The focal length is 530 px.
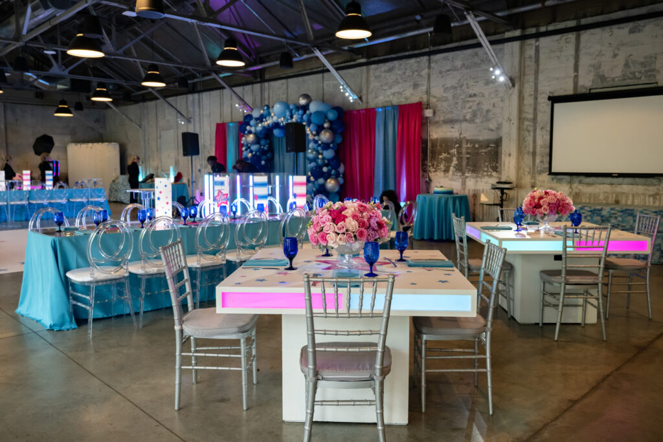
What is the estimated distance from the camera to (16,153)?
1797 cm

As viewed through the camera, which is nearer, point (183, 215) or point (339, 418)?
point (339, 418)

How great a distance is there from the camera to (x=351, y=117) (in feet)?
37.4

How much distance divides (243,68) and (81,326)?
10024 millimetres

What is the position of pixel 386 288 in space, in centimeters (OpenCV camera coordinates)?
(26, 33, 256)

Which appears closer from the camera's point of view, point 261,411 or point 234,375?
point 261,411

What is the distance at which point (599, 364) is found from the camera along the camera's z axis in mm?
3705

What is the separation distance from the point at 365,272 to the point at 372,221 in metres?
0.31

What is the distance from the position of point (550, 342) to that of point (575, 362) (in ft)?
1.37

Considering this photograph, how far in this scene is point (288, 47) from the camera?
11633 millimetres

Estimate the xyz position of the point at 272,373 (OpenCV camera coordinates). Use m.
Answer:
(-0.40, 1.02, 3.56)

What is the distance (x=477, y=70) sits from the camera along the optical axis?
9375mm

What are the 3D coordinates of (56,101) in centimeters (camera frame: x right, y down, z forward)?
(-975, -424, 1883)

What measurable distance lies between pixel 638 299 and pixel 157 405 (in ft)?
15.8

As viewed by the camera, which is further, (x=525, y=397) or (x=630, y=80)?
(x=630, y=80)

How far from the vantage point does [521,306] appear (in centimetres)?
464

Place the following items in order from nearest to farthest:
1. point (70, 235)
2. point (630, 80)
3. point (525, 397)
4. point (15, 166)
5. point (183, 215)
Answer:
point (525, 397) < point (70, 235) < point (183, 215) < point (630, 80) < point (15, 166)

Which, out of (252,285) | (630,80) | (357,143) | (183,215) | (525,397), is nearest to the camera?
(252,285)

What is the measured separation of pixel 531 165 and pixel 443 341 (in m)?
5.51

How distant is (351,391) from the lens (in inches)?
114

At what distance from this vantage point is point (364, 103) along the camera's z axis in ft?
36.9

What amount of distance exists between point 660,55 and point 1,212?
516 inches

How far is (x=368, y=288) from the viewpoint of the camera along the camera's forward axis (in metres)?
2.61
